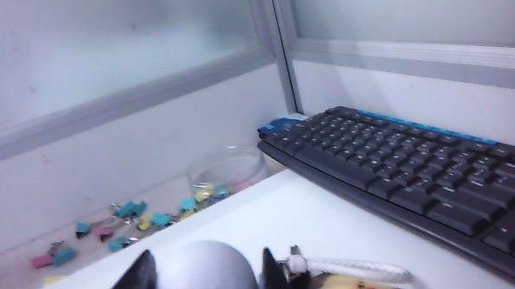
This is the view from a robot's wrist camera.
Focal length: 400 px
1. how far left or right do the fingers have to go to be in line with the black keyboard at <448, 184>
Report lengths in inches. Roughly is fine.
7 right
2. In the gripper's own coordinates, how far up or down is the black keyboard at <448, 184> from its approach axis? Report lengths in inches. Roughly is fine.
6 down
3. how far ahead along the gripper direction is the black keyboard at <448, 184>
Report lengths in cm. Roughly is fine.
18
